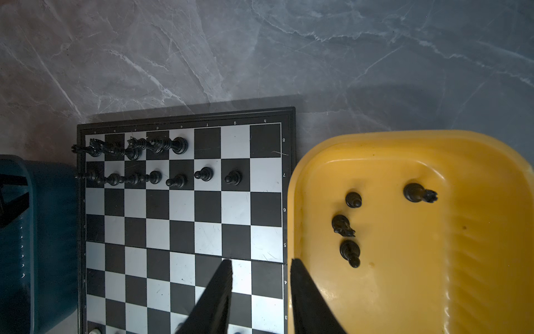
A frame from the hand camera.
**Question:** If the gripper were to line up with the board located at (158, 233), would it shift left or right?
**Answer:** Left.

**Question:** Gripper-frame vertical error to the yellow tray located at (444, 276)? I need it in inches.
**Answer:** 3.4 in down.

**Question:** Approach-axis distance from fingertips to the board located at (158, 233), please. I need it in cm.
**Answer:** 11.5 cm.

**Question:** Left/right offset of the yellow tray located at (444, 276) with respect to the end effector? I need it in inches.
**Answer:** 7.1 in right.

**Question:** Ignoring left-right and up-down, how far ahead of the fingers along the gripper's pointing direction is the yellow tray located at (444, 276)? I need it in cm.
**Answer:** 5.2 cm.

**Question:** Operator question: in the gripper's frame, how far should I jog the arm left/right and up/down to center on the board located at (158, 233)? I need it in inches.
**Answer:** 5.1 in left, then 3.8 in down.

